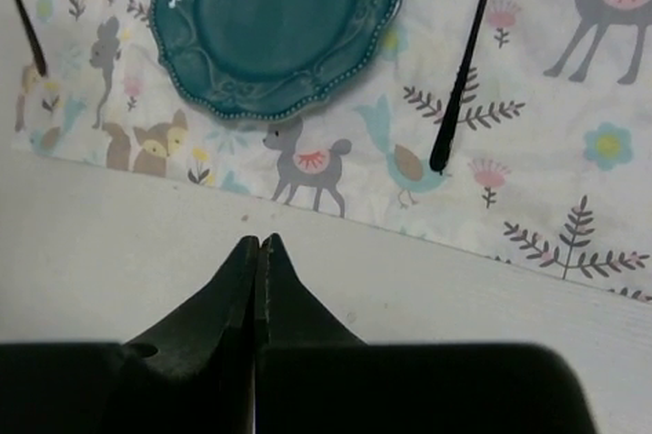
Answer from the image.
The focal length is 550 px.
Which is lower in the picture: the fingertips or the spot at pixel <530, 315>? the spot at pixel <530, 315>
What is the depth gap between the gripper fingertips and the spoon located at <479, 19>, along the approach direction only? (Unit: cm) 21.4
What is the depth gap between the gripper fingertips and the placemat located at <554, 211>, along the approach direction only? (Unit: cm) 10.9
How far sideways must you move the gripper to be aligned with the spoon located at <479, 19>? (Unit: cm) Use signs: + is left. -13.1
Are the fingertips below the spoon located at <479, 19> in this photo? yes
